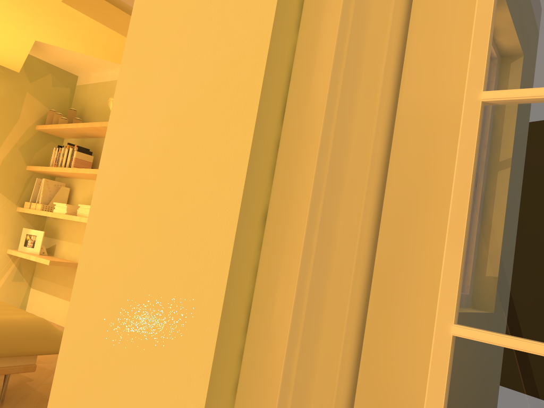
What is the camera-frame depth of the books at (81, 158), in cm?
419.6
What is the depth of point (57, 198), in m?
4.333
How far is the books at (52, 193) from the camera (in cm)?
439.1
